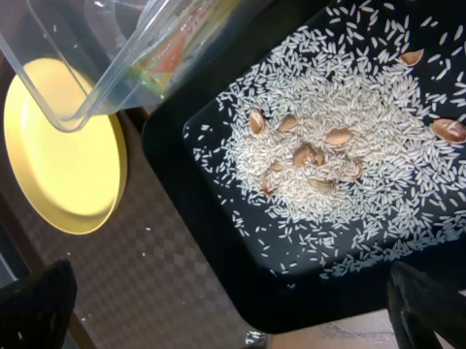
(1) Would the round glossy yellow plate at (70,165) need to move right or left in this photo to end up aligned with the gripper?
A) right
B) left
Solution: A
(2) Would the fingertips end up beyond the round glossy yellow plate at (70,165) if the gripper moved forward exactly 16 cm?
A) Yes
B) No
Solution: B
